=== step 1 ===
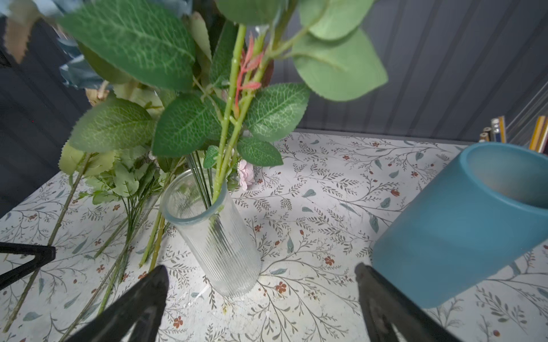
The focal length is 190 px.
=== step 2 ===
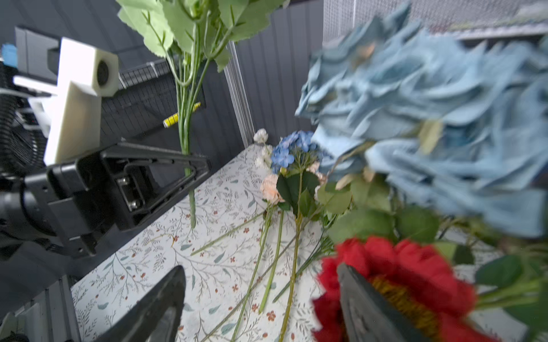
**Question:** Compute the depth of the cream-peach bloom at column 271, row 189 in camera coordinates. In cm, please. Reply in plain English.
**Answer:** That's 51.2 centimeters.

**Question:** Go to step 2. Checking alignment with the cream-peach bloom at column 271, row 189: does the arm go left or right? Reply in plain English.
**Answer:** Hmm, right.

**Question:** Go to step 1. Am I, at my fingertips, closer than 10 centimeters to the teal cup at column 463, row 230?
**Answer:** No.

